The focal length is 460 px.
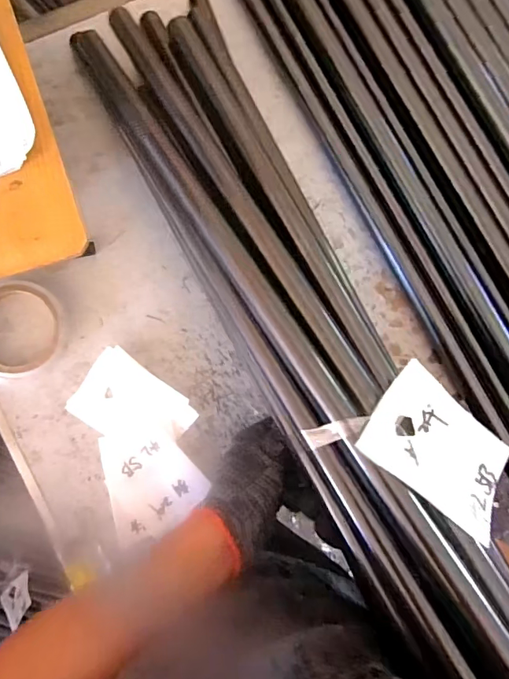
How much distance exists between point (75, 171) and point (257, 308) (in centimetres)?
29.3

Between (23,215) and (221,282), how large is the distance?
0.569ft

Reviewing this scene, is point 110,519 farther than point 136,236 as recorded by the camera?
No

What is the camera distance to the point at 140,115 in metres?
0.41

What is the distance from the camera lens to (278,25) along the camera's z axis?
21.52 inches

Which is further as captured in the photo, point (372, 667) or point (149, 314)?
point (149, 314)

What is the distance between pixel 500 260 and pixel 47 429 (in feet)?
1.68

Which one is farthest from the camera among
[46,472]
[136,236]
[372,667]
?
[136,236]

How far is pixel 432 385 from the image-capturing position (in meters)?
0.34

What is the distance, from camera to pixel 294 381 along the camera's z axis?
0.34m

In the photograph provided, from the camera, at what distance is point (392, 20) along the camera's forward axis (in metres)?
0.55

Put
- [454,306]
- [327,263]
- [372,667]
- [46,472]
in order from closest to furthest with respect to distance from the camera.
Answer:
[372,667] → [327,263] → [46,472] → [454,306]

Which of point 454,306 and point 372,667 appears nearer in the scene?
point 372,667

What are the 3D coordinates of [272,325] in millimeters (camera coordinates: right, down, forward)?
(10, -12, 348)

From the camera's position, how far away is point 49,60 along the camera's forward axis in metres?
0.49

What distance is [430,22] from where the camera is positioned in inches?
21.43

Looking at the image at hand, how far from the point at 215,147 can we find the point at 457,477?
0.32 m

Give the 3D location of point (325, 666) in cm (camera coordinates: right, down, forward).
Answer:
(3.8, 18.9, 28.1)

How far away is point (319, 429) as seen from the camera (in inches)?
13.05

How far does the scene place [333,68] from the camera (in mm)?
548

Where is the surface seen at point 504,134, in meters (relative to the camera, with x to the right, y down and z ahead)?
(0.262, -0.224, 0.542)

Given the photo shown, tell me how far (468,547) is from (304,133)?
1.472 feet

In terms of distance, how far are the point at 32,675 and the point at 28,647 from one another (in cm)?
1.7
